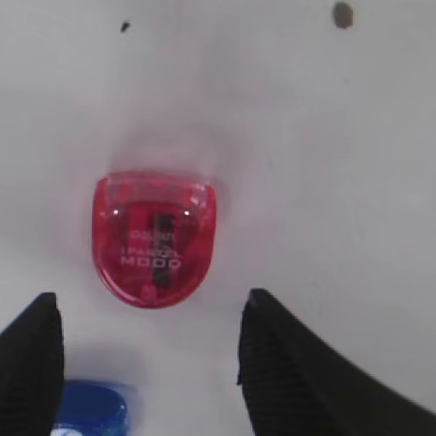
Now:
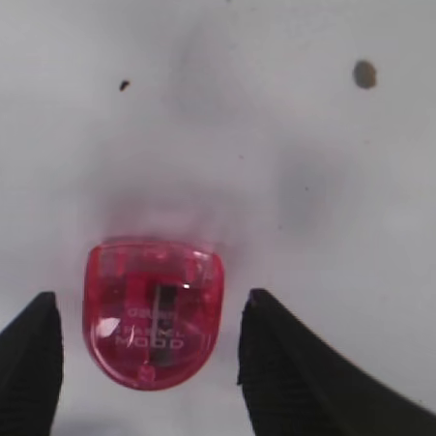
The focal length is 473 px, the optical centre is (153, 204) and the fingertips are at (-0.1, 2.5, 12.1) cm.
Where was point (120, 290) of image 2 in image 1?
[124, 216]
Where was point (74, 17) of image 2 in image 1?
out of view
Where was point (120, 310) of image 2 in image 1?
[124, 233]
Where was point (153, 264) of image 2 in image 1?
[154, 194]
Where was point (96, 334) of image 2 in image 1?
[103, 256]
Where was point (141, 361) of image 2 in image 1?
[144, 280]
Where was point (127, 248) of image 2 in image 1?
[130, 180]
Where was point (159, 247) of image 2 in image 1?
[159, 179]
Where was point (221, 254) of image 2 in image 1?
[215, 186]
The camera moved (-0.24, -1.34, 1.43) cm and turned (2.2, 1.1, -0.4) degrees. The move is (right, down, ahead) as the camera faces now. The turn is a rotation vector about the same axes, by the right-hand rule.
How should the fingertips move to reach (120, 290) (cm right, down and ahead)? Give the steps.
In image 1: (124, 216)
Lens distortion: small
Corrected for the turn = (124, 216) rotated by (-2.2, -1.1, 0.4) degrees = (115, 234)
Parallax in y = 234 - 290 = -56 px
Pixels from centre = 234 - 204 = 30 px
Depth = (focal length * move down - pixels from centre * move ahead) / parallax = (473 * (-1.34) - 30 * 1.43) / (-56) = (-633.82 - 42.9) / (-56) = -676.72 / (-56) = 12.1 cm
Right of the camera = (x - centre x) * depth / focal length = (120 - 153) * 12.1 / 473 = -0.8 cm
Down from the camera = (y - centre y) * depth / focal length = (290 - 204) * 12.1 / 473 = 2.2 cm
Offset = (right, down, depth) - fingertips = (-0.8, 2.2, 12.1) - (-0.1, 2.5, 12.1) = (-0.7, -0.3, 0.0) cm
Is that point where the fingertips would close? yes
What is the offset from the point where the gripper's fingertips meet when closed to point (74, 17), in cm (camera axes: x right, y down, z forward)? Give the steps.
In image 1: out of view, so can't triangulate
Estimated depth ≈ 11.2 cm
Right of the camera = (x - centre x) * depth / focal length = (74 - 153) * 11.2 / 473 = -1.9 cm
Down from the camera = (y - centre y) * depth / focal length = (17 - 204) * 11.2 / 473 = -4.4 cm
Offset = (right, down, depth) - fingertips = (-1.9, -4.4, 11.2) - (-0.1, 2.5, 12.1) = (-1.8, -6.9, -0.9) cm
Is that point where the fingertips would close? no
